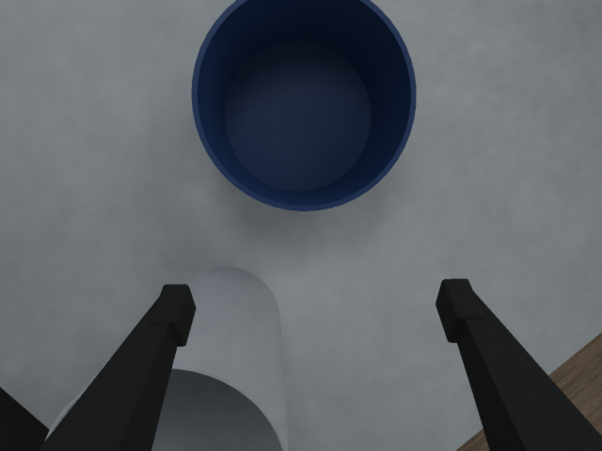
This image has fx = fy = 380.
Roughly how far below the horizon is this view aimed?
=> 81 degrees
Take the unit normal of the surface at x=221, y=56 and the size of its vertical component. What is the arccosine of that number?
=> 88 degrees
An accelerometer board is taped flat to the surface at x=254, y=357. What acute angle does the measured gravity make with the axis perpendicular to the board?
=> 89 degrees
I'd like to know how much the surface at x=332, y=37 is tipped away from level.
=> 86 degrees
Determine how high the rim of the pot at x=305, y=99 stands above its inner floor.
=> 11 cm
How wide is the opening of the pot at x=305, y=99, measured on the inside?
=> 16 cm
